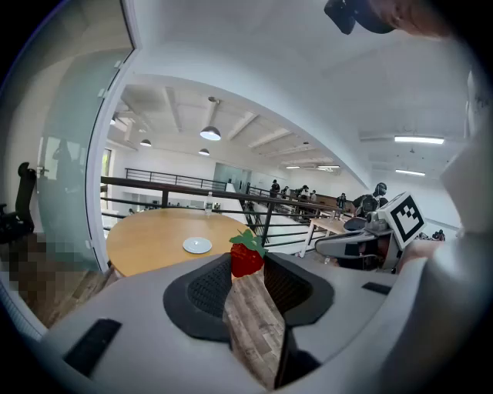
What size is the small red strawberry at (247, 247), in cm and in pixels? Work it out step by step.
Actual size ≈ 3.9 cm
Endpoints: (246, 230), (249, 274)
Apparent size = √((249 − 246)² + (274 − 230)²) = 44 px
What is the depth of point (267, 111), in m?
1.398
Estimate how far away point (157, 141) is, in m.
4.907
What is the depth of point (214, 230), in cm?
82.5
